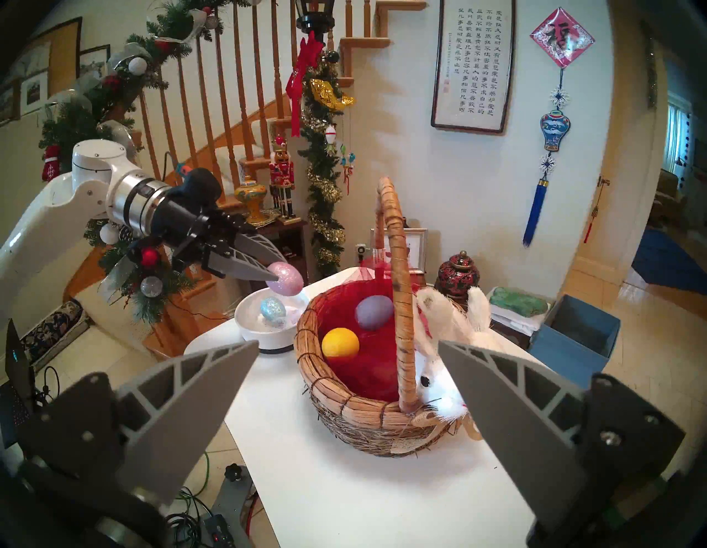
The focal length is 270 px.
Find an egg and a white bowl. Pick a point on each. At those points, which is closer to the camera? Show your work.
Egg: pixel (340, 343), depth ~ 28.5 cm
White bowl: pixel (273, 341), depth ~ 42.6 cm
Compare the depths: 28.5 < 42.6
Closer: egg
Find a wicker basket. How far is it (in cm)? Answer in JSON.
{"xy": [384, 429], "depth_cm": 22.8}
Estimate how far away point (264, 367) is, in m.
0.423
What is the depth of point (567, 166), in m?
1.058
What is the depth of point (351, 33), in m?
1.205
